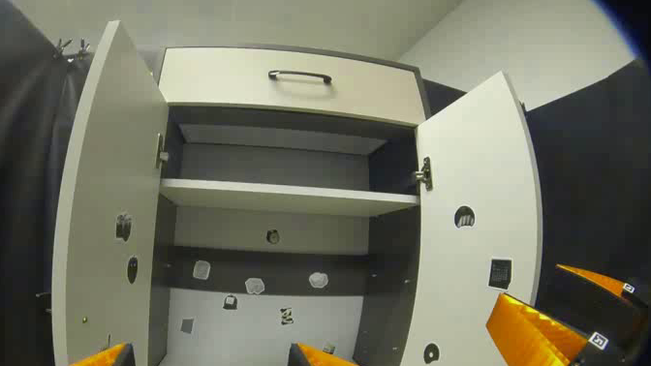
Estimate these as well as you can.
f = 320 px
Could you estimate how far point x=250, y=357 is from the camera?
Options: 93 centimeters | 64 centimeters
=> 64 centimeters
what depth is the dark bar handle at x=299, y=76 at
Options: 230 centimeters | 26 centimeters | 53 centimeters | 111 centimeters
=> 53 centimeters
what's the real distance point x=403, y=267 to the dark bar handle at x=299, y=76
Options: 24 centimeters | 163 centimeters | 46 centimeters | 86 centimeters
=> 46 centimeters
